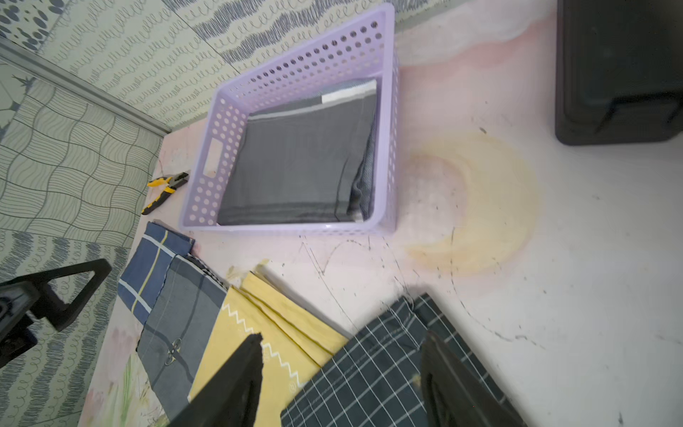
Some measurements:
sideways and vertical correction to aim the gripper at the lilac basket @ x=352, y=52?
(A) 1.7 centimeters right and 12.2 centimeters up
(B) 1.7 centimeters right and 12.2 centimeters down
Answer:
(A)
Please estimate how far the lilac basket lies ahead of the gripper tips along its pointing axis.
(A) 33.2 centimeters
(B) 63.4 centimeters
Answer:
(A)
